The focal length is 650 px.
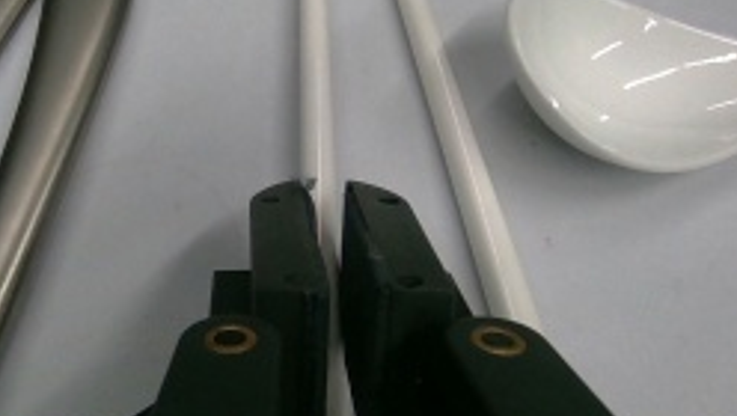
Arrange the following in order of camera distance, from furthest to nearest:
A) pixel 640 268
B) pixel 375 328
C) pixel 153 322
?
pixel 640 268, pixel 153 322, pixel 375 328

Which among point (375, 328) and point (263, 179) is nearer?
point (375, 328)

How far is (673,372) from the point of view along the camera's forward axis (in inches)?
4.86

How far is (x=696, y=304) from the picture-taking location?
130 millimetres

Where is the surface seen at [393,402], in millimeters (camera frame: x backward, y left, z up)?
(-79, -3, -23)

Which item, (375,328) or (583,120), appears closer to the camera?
(375,328)

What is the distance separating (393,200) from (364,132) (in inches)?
1.53

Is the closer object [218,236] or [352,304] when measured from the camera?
[352,304]

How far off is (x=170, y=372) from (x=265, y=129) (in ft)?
0.236

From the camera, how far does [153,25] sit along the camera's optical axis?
0.132 m

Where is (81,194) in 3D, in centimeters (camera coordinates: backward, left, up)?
(-11.3, 5.3, 0.2)

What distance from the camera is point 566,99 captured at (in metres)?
0.122

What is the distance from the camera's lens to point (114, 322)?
105mm

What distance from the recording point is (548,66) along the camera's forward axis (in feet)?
0.401

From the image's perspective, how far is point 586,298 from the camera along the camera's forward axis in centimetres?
12.6

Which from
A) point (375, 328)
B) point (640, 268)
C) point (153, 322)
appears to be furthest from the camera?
point (640, 268)

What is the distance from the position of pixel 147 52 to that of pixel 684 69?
0.109 meters

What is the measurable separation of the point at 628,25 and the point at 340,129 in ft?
0.202

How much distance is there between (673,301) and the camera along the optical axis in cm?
13.0

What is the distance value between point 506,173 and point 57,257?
0.287 ft

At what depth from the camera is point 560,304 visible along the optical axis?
0.409ft

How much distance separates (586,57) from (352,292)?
0.239 feet

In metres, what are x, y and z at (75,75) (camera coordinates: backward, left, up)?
(-0.118, 0.057, 0.026)
